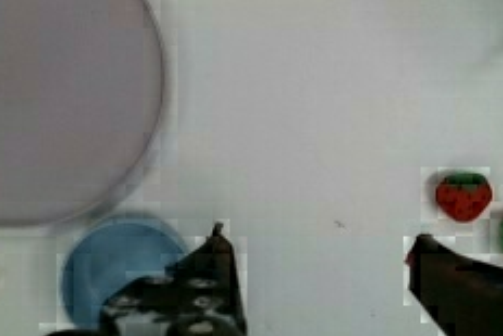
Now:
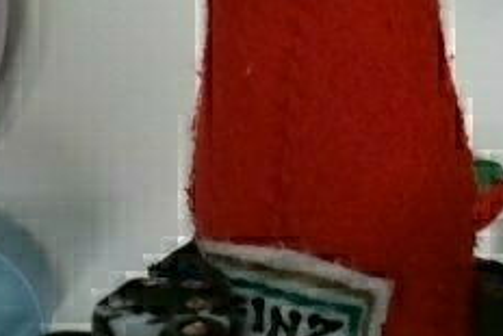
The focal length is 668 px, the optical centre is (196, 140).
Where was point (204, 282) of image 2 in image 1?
on the gripper
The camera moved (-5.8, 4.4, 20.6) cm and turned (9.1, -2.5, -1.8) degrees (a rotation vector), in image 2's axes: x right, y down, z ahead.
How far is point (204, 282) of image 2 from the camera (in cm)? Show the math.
Match in image 1: it moves with the camera, so can't triangulate
Estimated depth ≈ 13.0 cm
